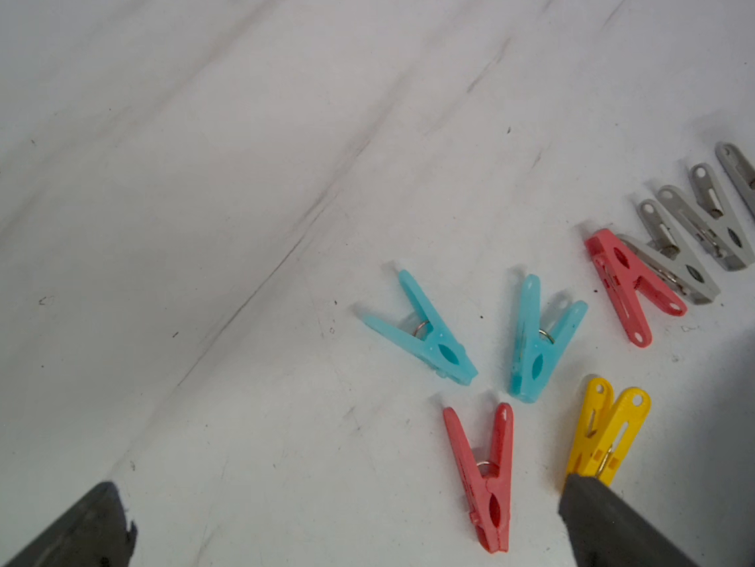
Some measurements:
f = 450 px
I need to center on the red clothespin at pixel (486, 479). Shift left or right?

right

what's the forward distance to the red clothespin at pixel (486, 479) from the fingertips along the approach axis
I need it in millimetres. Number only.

67

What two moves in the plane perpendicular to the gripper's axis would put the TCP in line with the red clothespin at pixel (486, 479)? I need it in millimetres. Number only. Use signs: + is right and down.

(66, 84)

